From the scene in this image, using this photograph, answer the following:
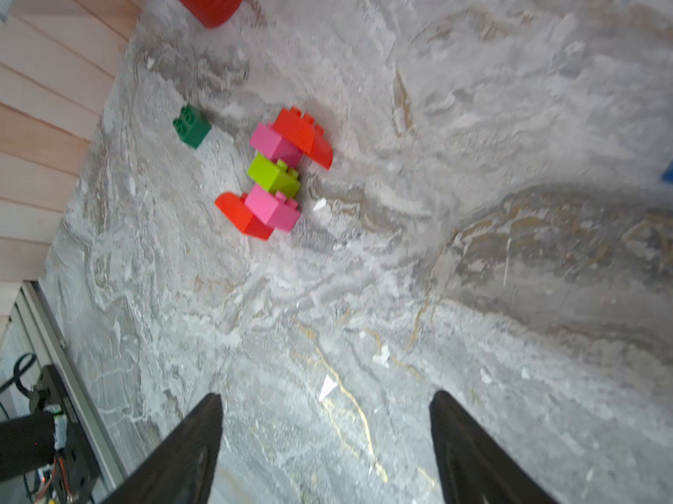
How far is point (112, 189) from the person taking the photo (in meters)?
0.41

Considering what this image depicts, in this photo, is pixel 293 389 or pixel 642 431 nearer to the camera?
pixel 642 431

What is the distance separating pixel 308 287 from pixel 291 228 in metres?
0.05

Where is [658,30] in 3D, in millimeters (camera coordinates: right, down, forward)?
(170, -109, 153)

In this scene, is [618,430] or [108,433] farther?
[108,433]

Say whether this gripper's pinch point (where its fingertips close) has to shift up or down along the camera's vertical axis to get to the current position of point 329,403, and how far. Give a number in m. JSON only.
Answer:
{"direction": "down", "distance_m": 0.054}

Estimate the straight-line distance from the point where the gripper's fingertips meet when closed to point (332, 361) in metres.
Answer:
0.12

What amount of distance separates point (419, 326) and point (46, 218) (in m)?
0.65

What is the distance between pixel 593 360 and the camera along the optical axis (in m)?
0.15

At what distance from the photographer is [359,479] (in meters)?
0.19

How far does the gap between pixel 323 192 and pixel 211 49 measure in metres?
0.26

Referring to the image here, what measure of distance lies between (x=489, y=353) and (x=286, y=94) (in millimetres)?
264

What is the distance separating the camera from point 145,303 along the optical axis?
332 millimetres

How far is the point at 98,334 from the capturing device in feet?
1.22

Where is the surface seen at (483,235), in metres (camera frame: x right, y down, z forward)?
(0.091, -0.010, 0.178)

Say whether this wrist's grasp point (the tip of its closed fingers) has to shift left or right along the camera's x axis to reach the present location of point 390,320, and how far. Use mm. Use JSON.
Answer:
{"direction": "right", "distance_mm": 39}

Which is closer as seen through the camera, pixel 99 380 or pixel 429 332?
pixel 429 332

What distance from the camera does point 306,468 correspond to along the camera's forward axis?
0.21m

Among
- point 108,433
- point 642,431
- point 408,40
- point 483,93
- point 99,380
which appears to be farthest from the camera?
point 99,380

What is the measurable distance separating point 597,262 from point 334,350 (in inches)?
6.47

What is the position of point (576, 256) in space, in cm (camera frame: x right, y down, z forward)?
(12.9, 0.2, 15.6)

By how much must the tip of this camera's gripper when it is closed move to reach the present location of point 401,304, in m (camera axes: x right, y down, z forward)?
(0.046, -0.016, 0.099)

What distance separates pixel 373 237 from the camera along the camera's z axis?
21.1 cm

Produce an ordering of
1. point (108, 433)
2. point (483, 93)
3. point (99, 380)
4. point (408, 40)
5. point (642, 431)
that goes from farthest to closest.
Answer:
point (99, 380) > point (108, 433) > point (408, 40) > point (483, 93) > point (642, 431)

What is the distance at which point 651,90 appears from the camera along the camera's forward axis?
151mm

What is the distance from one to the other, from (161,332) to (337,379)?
0.724 ft

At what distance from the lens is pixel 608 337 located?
0.478 ft
